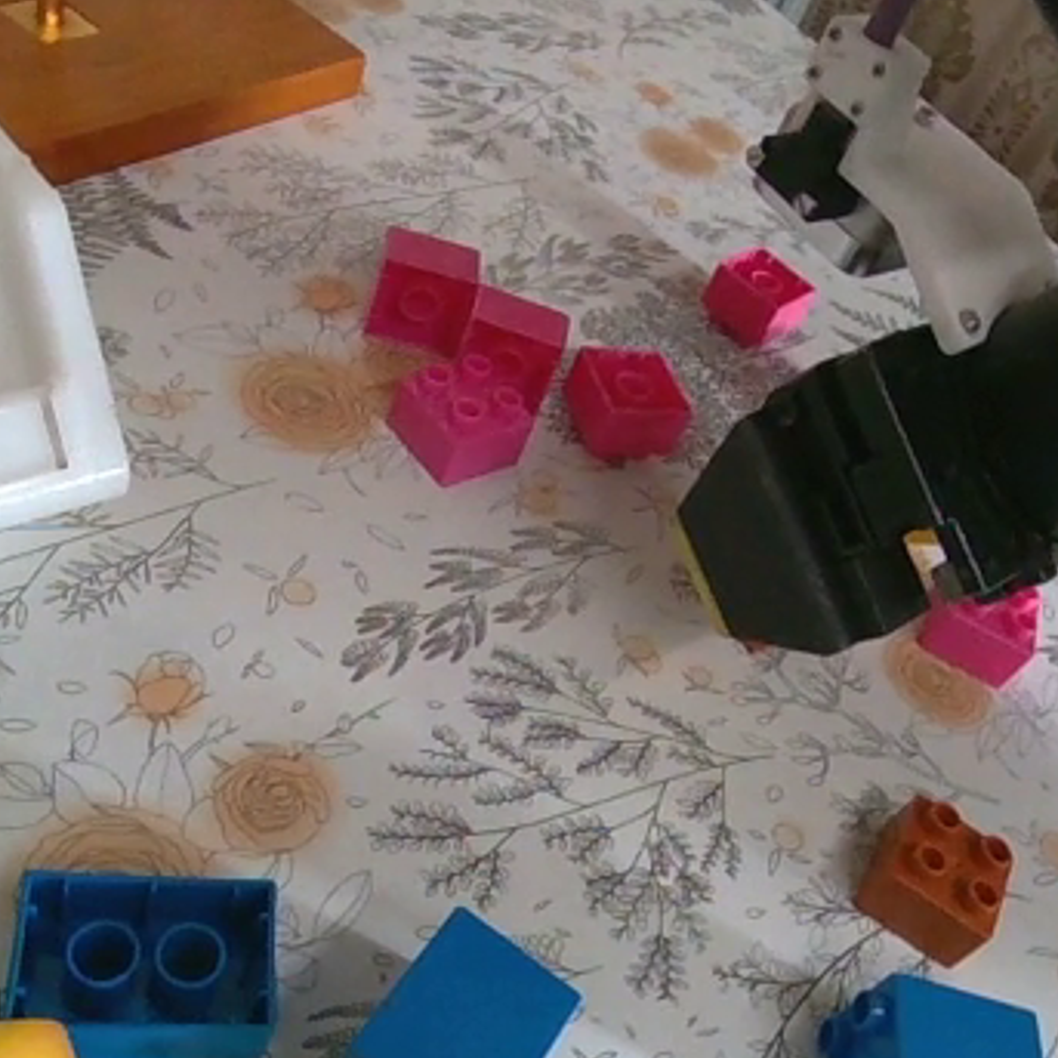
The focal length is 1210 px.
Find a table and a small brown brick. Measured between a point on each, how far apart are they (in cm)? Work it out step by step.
Table: pixel (504, 692), depth ≈ 32.7 cm
Small brown brick: pixel (933, 877), depth ≈ 30.9 cm
Offset in the image plane ≈ 12.1 cm
Depth offset = 32.7 - 30.9 = 1.8 cm
Total distance = √(offset in the image plane² + depth offset²) = √(12.1² + 1.8²) = 12.2 cm
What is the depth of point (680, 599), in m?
0.373
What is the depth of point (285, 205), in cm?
43.2
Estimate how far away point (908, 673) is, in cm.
39.0
